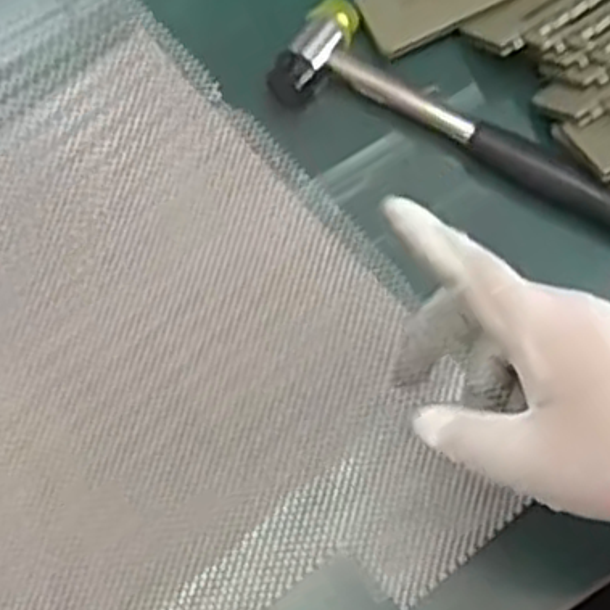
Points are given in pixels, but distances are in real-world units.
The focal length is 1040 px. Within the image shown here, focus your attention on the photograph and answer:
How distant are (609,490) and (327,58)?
0.954ft

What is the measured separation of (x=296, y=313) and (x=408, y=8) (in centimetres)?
21.6

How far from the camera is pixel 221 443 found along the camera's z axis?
46.1 cm

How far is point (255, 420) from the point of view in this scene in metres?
0.46

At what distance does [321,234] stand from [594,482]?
159mm

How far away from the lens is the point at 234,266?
46.5 cm

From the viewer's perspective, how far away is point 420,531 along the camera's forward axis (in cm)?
46.1

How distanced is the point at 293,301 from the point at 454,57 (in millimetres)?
216

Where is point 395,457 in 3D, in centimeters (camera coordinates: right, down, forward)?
(4.0, 6.8, 45.8)

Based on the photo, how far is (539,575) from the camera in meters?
0.53

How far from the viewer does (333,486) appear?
462mm

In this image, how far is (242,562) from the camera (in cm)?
45.6

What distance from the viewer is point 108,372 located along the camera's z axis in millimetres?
456

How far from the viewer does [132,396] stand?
18.01 inches

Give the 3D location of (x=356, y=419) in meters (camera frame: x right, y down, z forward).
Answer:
(0.023, 0.051, 0.459)

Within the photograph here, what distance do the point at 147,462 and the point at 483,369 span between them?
15.2cm

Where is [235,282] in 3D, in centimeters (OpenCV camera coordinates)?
(-3.1, -0.9, 46.5)
